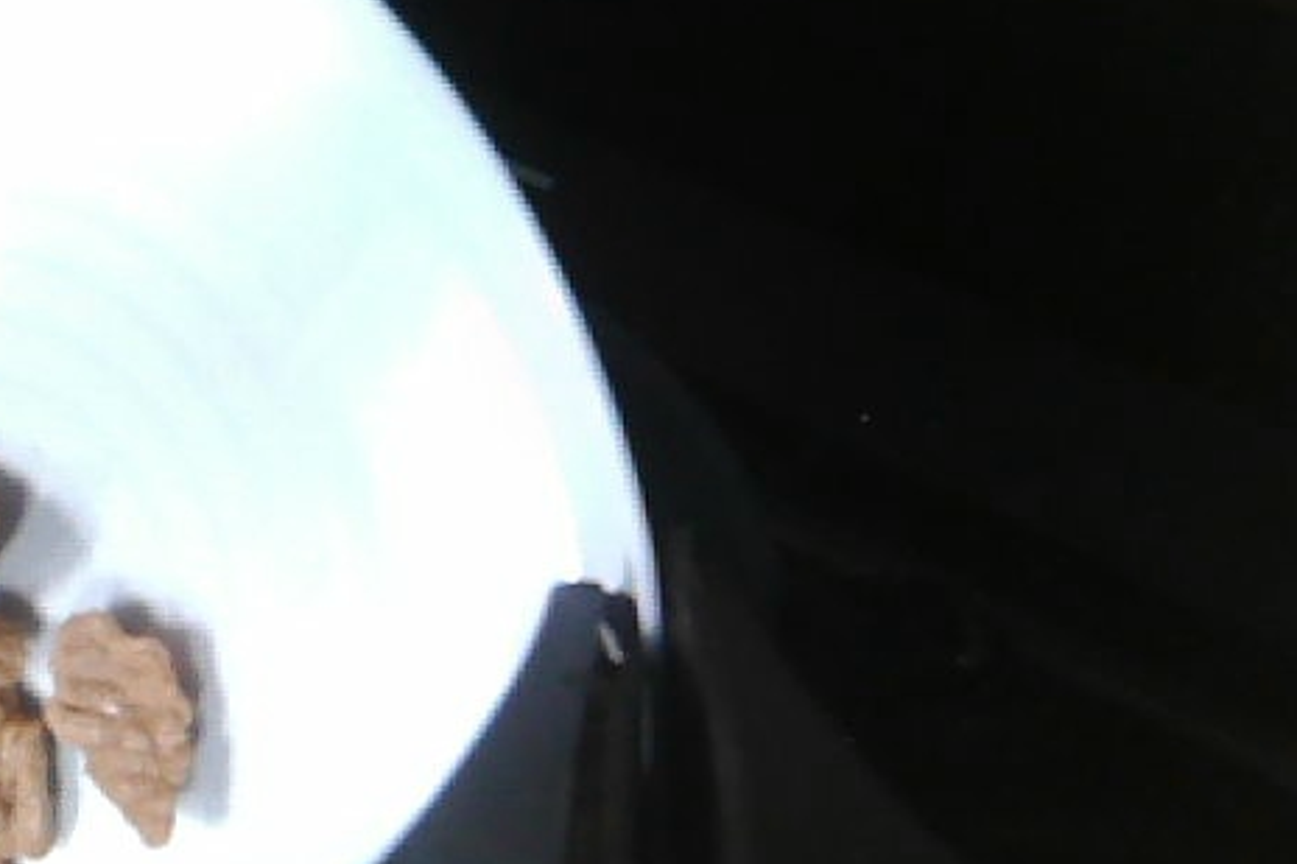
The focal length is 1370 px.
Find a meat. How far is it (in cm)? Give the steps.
Location: (118, 703)
Edge pixels: (60, 632), (186, 782)
Apparent size = √((186 − 60)² + (782 − 632)²) = 196 px
True size ≈ 2.2 cm
Depth = focal length × true size ÷ apparent size = 1370 × 2.2 ÷ 196 = 15.4 cm
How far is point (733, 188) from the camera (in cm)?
21.4
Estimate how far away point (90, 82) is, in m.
0.15
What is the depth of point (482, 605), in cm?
13.4
